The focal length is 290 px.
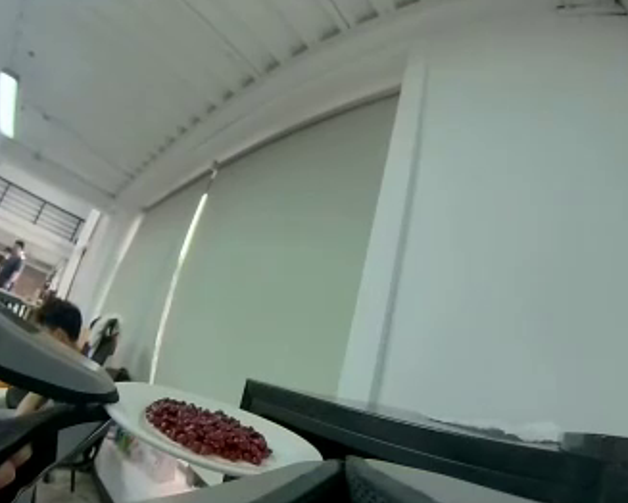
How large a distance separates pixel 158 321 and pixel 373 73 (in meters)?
2.346

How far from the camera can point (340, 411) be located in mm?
256

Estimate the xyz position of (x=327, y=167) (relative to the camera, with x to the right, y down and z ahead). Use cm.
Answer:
(7.2, -47.3, 165.6)

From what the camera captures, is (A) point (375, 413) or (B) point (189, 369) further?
(B) point (189, 369)

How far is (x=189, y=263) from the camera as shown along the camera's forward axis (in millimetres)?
2194

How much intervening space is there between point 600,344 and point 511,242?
0.328 metres

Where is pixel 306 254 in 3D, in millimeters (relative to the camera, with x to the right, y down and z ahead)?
(-37, 13, 1401)

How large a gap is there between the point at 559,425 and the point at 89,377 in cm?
70.9

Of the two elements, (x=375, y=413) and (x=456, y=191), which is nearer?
(x=375, y=413)

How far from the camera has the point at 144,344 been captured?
7.074 ft

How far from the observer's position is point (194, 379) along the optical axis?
1518 millimetres

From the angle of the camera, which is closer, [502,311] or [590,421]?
[590,421]

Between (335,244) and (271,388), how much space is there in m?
1.016

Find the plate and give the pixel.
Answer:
(204, 432)

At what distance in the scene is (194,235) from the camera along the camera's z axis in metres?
2.350

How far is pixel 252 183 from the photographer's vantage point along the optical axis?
2.132 metres

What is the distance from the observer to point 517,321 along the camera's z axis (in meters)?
0.550

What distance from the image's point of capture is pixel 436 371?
1.962 feet
